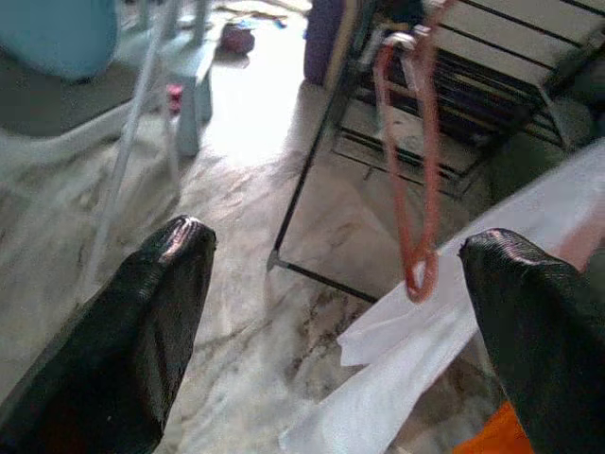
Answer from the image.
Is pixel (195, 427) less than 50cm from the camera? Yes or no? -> No.
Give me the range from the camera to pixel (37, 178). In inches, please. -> 42.1in.
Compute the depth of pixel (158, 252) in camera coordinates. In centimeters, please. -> 7.6cm.
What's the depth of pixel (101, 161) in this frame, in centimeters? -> 117.6cm.
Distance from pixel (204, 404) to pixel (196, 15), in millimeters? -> 1136mm.
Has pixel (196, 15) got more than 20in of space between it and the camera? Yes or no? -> Yes.
